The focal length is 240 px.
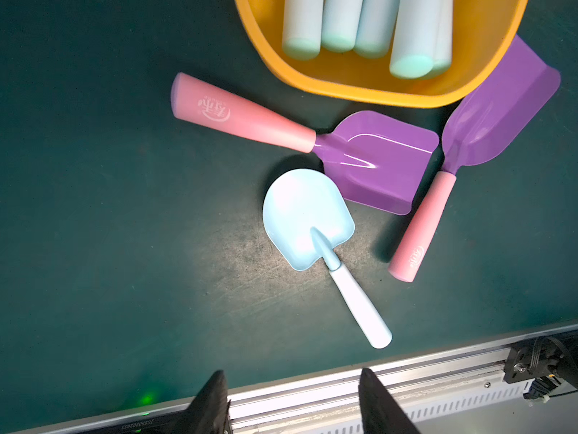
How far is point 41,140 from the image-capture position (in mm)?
181

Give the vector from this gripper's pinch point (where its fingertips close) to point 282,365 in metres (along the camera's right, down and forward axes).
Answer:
(-0.010, 0.116, 0.198)

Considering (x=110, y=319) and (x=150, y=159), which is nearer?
(x=150, y=159)

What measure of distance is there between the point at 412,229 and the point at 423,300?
0.111 m

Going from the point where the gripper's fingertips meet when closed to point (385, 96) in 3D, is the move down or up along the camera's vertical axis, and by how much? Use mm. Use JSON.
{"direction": "up", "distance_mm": 122}

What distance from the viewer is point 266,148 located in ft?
0.678

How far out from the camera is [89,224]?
203 mm

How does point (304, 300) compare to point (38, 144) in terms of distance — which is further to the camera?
point (304, 300)

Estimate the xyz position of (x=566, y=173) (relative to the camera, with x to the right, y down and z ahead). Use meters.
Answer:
(0.310, -0.046, 0.266)

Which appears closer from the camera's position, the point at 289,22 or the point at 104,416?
the point at 289,22

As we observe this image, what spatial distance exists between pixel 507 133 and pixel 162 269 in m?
0.341

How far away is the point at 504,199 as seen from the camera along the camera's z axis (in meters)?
0.264

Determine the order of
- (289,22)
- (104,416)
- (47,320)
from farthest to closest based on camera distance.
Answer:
1. (104,416)
2. (47,320)
3. (289,22)

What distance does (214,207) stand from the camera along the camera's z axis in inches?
8.46

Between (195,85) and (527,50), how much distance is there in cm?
26.1

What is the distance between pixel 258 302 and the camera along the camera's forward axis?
25.4cm

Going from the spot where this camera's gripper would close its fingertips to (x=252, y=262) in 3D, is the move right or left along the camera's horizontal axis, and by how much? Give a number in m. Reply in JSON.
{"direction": "left", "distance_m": 0.038}

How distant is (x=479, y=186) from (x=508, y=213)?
0.191ft

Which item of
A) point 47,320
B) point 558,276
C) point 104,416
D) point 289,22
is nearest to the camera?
point 289,22

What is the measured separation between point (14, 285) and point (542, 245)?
560 mm

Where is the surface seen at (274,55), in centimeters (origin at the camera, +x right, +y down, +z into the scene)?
(-0.8, -7.8, 13.0)

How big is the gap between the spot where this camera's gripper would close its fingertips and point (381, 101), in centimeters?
14.2

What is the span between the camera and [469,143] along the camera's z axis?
231 millimetres

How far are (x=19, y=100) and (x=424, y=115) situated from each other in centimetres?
30.9

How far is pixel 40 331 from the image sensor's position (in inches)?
8.93

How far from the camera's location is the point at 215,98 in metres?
0.165

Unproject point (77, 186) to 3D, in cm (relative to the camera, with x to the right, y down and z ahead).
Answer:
(-16.4, -2.2, 19.3)
